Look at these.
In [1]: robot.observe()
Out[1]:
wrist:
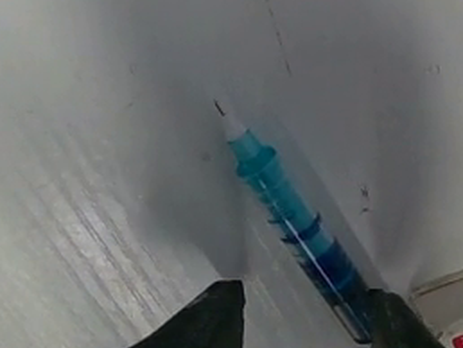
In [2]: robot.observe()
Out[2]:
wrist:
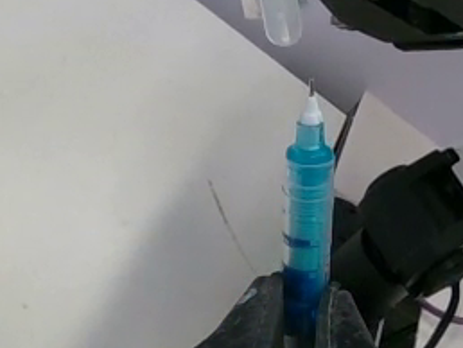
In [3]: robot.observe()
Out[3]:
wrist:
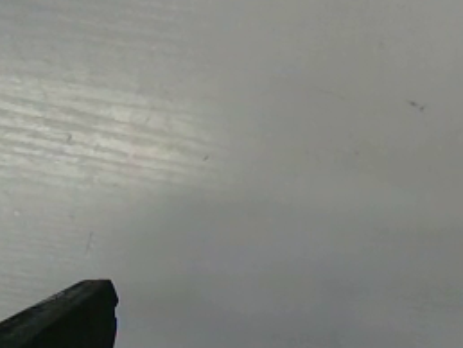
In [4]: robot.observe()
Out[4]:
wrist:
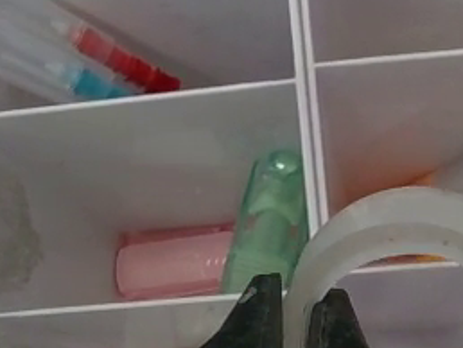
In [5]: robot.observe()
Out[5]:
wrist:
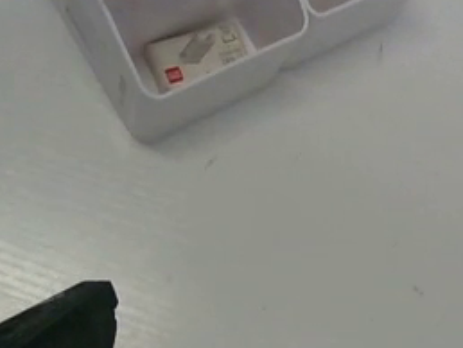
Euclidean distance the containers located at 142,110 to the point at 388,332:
19 cm
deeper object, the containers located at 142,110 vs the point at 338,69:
The point at 338,69
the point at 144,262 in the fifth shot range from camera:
38 cm
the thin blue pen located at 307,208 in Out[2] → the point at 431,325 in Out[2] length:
52 cm
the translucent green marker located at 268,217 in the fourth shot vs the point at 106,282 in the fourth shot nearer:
The translucent green marker located at 268,217 in the fourth shot
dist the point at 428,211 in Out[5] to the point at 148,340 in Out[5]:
18 cm
